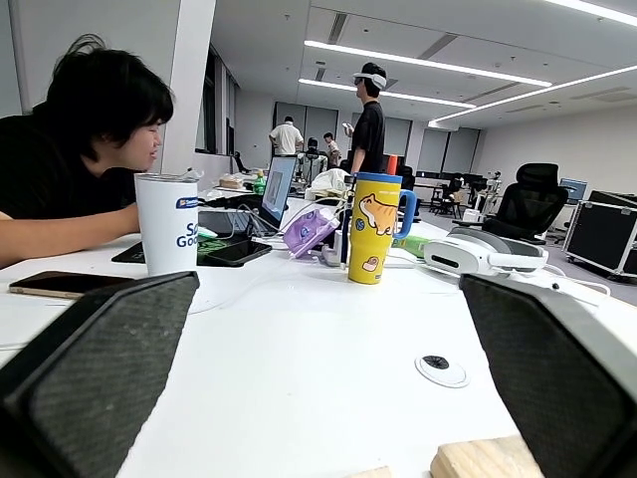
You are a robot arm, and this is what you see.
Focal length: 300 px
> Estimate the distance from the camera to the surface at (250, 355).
32.8 cm
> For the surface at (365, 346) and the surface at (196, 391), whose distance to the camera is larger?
the surface at (365, 346)
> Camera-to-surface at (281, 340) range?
36.0 cm
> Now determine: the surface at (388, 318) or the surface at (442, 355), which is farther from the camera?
the surface at (388, 318)
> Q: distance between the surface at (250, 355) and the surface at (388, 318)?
21.3 cm
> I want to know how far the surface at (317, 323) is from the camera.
41.1 cm
